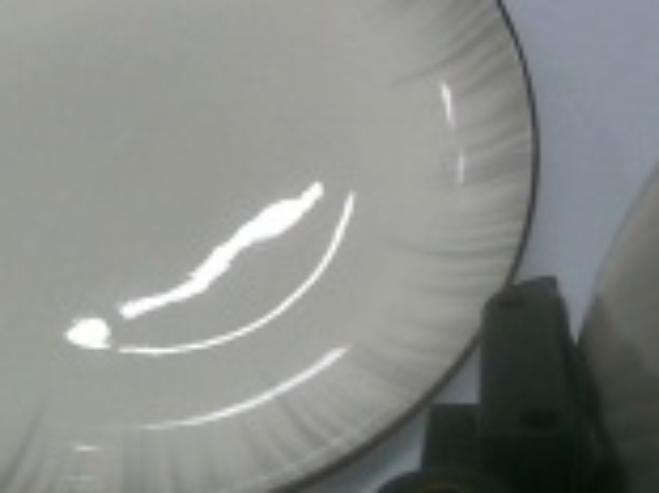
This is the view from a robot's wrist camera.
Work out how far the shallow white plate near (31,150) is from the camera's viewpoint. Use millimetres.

223 mm

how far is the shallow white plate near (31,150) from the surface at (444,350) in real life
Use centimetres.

10.3 cm

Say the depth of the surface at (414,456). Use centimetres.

21.5 cm

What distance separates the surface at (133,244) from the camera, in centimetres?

21.9 cm

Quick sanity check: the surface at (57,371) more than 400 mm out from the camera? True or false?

False

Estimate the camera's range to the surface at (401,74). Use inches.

9.2 in

